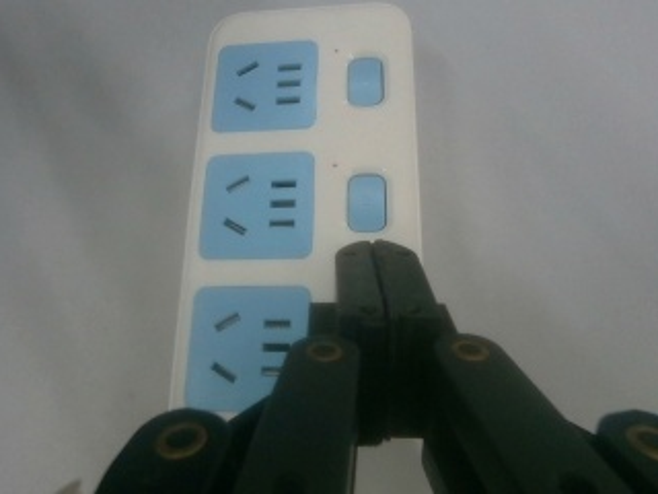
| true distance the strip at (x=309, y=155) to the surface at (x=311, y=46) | 4.0 centimetres |
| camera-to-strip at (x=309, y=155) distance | 13.7 centimetres |
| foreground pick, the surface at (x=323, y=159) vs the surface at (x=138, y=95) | The surface at (x=323, y=159) |
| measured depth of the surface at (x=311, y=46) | 14.8 centimetres |
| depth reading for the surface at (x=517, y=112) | 16.5 centimetres |
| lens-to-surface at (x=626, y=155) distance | 15.6 centimetres |
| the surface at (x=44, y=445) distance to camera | 14.9 centimetres |
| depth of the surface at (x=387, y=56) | 14.5 centimetres |
